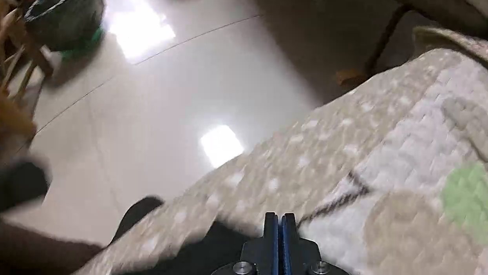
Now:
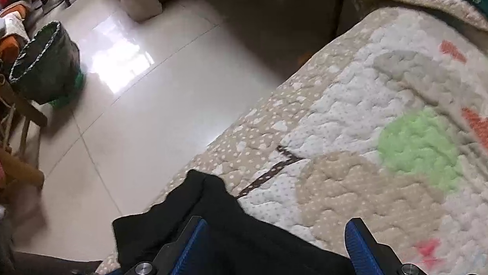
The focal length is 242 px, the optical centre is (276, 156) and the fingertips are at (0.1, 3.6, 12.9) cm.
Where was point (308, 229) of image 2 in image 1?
[372, 270]
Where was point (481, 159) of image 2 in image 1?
out of view
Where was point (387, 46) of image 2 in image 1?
[453, 90]
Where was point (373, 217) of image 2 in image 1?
[428, 266]
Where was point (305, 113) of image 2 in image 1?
[379, 142]
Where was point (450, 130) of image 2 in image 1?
out of view
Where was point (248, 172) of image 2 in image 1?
[314, 194]
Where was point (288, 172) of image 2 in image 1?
[360, 204]
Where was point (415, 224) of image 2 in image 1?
[457, 274]
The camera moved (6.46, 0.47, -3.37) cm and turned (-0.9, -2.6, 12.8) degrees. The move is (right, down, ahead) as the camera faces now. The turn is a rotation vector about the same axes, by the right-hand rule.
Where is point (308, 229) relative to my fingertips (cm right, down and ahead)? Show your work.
Same point in image 1: (372, 270)
Lens distortion: too large to triangulate
Estimated depth ≈ 17.7 cm
Right of the camera ≈ 2.5 cm
Down from the camera ≈ 5.5 cm
From the fingertips = (right, down, depth) − fingertips = (2.5, 5.5, 17.7) − (0.1, 3.6, 12.9) = (2.4, 1.9, 4.8) cm
Between the fingers? no
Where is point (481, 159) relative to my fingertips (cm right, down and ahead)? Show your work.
Same point in image 1: out of view, so can't triangulate
Estimated depth ≈ 18.9 cm
Right of the camera ≈ 22.0 cm
Down from the camera ≈ 0.4 cm
From the fingertips = (right, down, depth) − fingertips = (22.0, 0.4, 18.9) − (0.1, 3.6, 12.9) = (21.9, -3.2, 6.0) cm
Between the fingers? no
